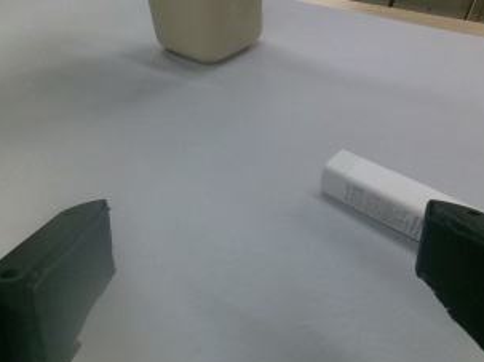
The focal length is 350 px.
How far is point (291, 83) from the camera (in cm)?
27.5
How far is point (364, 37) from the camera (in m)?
0.330
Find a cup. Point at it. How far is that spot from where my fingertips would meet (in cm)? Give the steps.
Where the fingertips would meet: at (259, 217), depth ~ 11.2 cm
Cup: at (206, 27), depth ~ 27.5 cm
Forward = object depth - fingertip depth = 27.5 - 11.2 = 16.3 cm
Right of the fingertips ~ -2.9 cm
Down from the fingertips ~ -13.9 cm
Total distance = sqrt(forward**2 + right**2 + down**2) = sqrt(16.3**2 + (-2.9)**2 + (-13.9)**2) = 21.6 cm
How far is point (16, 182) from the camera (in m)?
0.207
